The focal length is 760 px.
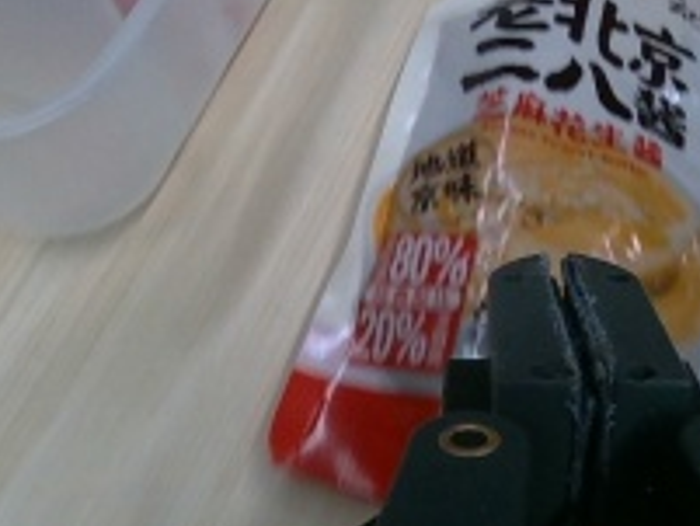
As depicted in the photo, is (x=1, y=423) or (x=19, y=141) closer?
(x=19, y=141)

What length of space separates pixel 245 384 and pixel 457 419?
9.4 cm

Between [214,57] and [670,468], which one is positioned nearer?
[670,468]

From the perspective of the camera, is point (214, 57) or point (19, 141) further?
point (214, 57)

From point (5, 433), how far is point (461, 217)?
3.89 inches

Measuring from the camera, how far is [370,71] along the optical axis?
0.197 m

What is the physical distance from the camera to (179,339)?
16.7cm

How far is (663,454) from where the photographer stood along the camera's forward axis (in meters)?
0.071

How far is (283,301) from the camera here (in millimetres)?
170

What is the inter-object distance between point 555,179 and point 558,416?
9.1 cm

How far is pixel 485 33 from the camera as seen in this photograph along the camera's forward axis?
0.182m

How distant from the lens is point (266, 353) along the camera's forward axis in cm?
16.5

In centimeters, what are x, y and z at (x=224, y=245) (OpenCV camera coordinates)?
(-2.7, -0.4, 17.7)

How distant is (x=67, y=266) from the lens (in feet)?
0.579

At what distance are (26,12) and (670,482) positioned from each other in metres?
0.140

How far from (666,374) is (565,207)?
0.084 meters

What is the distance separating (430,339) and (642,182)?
58 mm

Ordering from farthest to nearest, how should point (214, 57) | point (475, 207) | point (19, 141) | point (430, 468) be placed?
1. point (214, 57)
2. point (475, 207)
3. point (19, 141)
4. point (430, 468)

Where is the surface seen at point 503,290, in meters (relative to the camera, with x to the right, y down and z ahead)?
(0.020, 0.004, 0.097)

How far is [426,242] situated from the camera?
0.155 metres

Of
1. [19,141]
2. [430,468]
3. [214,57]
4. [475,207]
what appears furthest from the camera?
[214,57]

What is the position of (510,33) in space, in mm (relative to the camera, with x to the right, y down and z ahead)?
(38, -55, 177)

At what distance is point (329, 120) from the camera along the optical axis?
190mm
